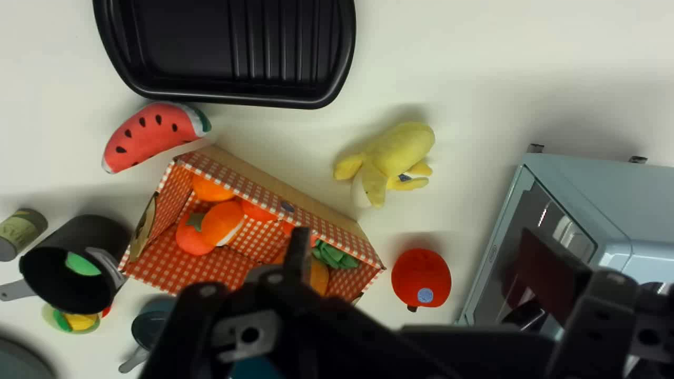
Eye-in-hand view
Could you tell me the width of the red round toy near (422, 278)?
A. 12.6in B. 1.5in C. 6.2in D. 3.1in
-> D
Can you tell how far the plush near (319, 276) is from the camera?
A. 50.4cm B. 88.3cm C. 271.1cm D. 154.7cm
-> A
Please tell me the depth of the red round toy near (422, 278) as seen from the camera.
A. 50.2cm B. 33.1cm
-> A
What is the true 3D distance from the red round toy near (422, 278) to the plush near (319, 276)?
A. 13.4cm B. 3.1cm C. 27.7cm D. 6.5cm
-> A
